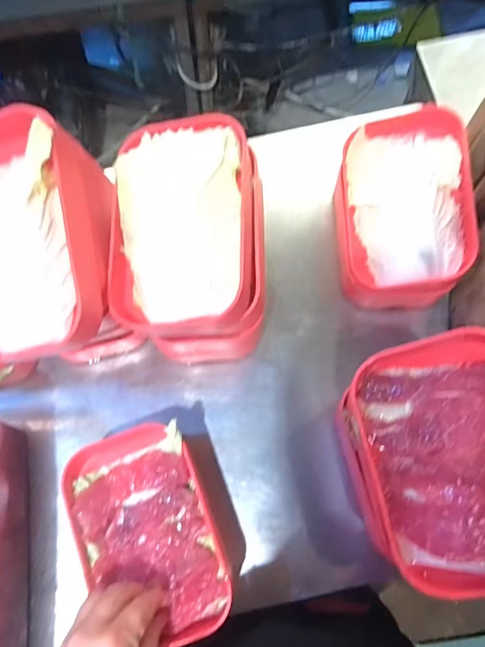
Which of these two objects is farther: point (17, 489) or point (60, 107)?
point (60, 107)

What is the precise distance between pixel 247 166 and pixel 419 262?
204mm

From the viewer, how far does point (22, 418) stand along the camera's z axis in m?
0.469

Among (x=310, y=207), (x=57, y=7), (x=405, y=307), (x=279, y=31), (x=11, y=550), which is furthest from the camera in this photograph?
(x=279, y=31)

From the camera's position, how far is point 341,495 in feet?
1.376

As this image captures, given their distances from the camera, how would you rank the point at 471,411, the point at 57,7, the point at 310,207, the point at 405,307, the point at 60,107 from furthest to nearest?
the point at 60,107 > the point at 57,7 > the point at 310,207 > the point at 405,307 > the point at 471,411

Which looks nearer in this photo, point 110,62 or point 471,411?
point 471,411

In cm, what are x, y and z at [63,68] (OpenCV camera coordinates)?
(-48.9, -67.0, 129.0)

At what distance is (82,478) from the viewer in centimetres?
37.9

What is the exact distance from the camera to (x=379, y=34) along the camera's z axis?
1.729 meters

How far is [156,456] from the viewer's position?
1.272ft

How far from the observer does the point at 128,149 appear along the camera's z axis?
406 millimetres

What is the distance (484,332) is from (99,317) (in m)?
0.305

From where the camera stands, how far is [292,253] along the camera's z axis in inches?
21.02

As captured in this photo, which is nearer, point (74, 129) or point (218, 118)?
point (218, 118)

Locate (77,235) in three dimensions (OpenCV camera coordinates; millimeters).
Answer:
(-130, -64, 347)

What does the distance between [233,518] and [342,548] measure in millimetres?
115

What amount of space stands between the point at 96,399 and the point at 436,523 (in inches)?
14.19

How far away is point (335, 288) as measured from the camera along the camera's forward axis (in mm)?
515

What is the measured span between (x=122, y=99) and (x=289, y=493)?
1534mm

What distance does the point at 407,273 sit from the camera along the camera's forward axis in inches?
18.38

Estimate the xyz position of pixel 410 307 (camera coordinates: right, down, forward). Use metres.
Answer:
(0.185, -0.012, 0.483)

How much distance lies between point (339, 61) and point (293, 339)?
1517 mm
